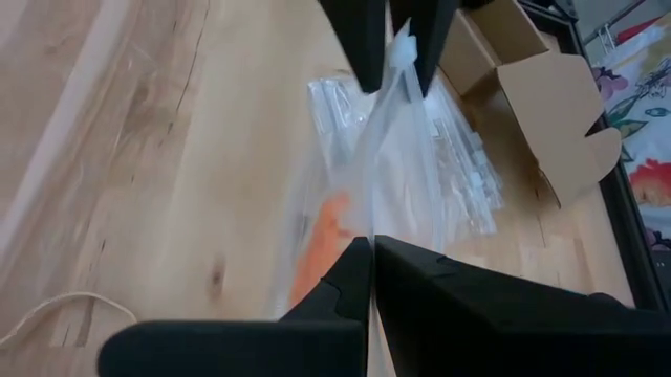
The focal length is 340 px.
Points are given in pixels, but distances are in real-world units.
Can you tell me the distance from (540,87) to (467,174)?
12.7 centimetres

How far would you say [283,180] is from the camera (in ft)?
0.889

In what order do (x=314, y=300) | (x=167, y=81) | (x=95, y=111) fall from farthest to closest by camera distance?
1. (x=167, y=81)
2. (x=95, y=111)
3. (x=314, y=300)

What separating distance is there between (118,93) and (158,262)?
0.133m

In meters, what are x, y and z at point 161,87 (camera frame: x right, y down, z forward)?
(-0.139, -0.081, 0.266)

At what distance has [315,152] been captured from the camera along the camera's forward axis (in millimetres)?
290

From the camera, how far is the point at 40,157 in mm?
220

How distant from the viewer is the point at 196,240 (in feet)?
0.766

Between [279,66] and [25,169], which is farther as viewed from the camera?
[279,66]

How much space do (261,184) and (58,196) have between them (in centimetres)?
13.0

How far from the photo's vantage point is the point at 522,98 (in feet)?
1.062

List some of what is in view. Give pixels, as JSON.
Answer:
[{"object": "orange bands", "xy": [320, 246]}]

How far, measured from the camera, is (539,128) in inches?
12.76

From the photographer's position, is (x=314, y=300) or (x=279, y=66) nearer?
(x=314, y=300)

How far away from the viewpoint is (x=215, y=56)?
293 mm

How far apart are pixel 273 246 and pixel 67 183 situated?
141 mm

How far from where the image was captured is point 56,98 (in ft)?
0.777

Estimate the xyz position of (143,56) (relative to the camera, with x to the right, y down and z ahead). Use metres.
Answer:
(-0.157, -0.108, 0.271)
